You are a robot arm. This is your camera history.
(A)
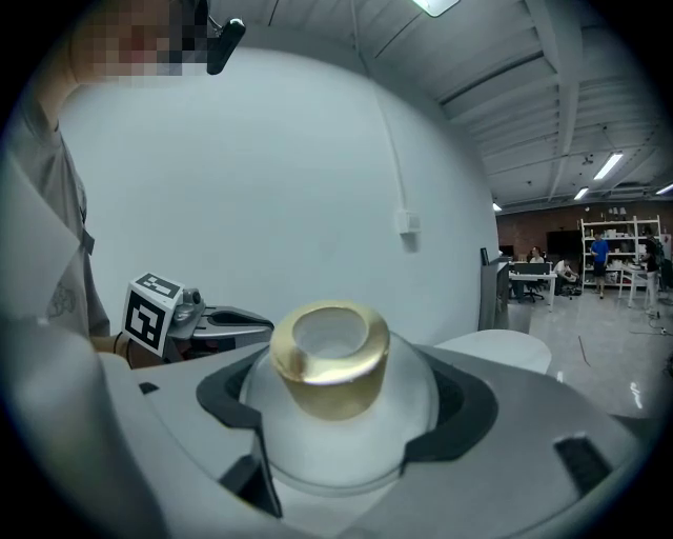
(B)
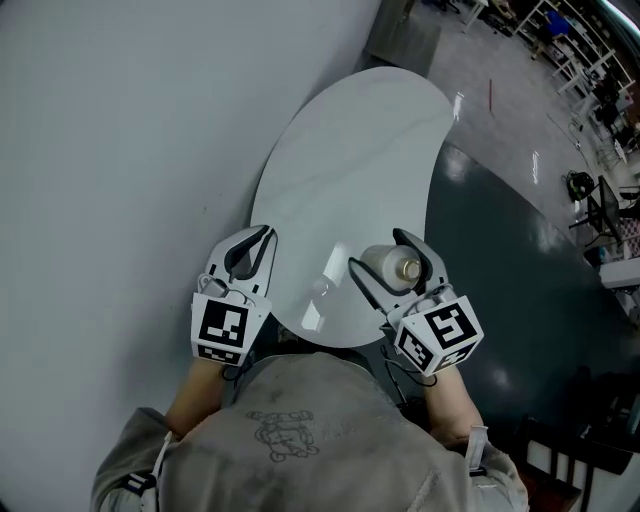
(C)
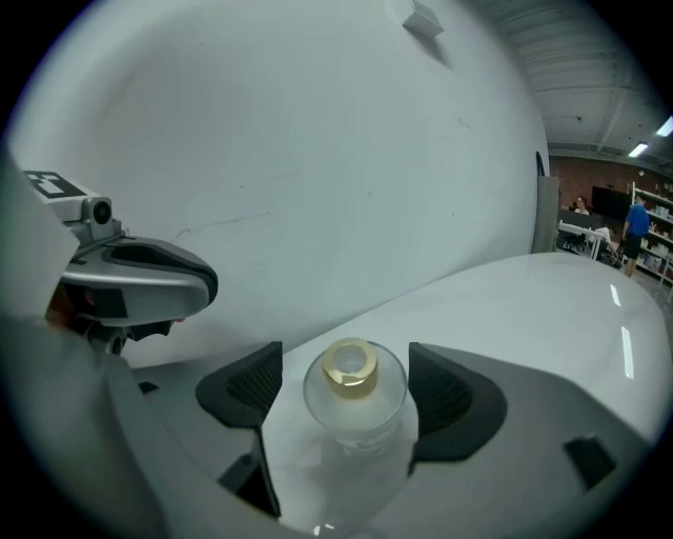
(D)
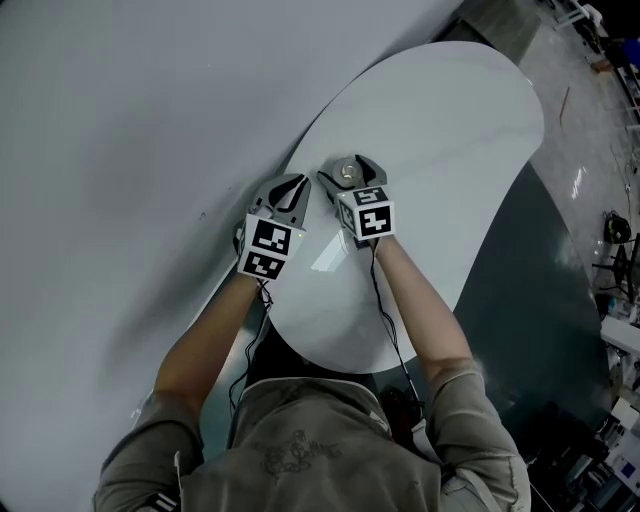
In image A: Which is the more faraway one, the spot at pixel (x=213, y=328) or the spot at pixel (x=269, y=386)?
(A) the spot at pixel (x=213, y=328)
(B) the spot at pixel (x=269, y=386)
A
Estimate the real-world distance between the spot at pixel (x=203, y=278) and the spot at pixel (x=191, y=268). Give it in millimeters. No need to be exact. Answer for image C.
12mm.
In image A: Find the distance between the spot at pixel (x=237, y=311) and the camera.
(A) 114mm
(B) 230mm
B
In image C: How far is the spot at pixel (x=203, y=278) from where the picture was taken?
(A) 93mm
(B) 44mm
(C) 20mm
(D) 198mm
A
